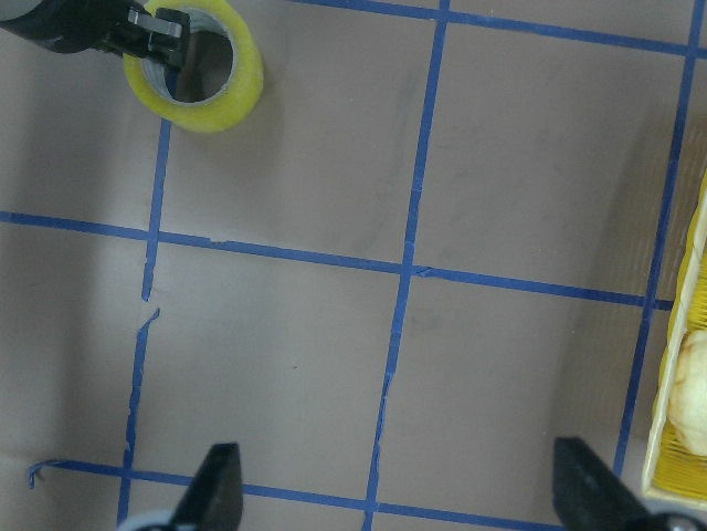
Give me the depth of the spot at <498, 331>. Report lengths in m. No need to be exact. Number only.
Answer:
0.49
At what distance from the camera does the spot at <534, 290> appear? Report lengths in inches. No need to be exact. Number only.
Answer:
19
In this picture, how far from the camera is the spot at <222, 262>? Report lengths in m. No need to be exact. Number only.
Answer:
0.49
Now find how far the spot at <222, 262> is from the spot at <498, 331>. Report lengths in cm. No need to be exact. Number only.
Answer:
27
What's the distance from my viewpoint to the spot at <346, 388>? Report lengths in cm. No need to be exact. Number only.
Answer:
50
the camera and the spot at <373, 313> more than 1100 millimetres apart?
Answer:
no
